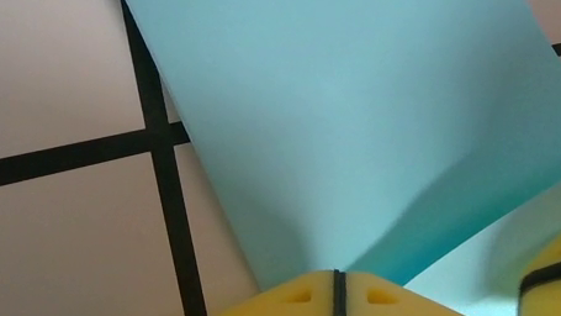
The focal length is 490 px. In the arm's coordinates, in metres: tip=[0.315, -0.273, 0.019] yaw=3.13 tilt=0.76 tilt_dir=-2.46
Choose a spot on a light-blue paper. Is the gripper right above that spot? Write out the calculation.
Light-blue paper: at (377, 100)
Spot straight below the gripper: (310, 281)
Gap right in the picture ≈ 0.018 m
Gap up in the picture ≈ 0.038 m
Picture right, in the arm's axes = (cos(yaw), sin(yaw)) = (cos(3.13), sin(3.13)) = (-1.000, 0.012)
Picture up, in the arm's axes = (-sin(yaw), cos(yaw)) = (-0.012, -1.000)
Move = gap right · picture right + gap up · picture up = 0.018 · (-1.000, 0.012) + 0.038 · (-0.012, -1.000) = (-0.018, -0.038) m
Goal = tip + move = (0.315, -0.273) + (-0.018, -0.038) = (0.297, -0.311) m
Length of the move = √((-0.018)² + (-0.038)²) = 0.042 m
Lined up (within 0.02 m)? 0.042 ≥ 0.02, so no
